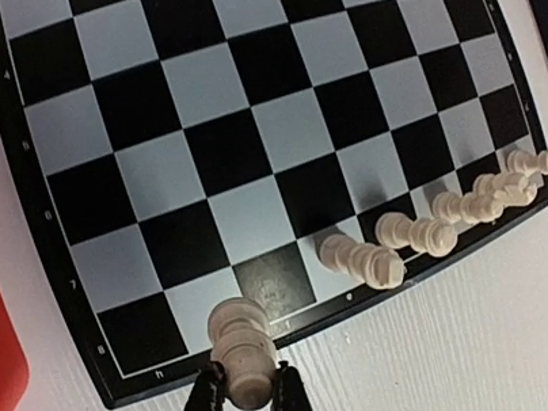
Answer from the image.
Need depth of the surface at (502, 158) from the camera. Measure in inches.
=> About 9.5 in.
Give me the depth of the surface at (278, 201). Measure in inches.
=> About 8.1 in.
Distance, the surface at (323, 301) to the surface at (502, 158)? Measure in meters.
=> About 0.130 m.
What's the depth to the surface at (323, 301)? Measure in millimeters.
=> About 215 mm.
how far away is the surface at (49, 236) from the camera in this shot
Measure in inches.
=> About 7.2 in.
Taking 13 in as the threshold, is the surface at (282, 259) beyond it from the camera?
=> No.
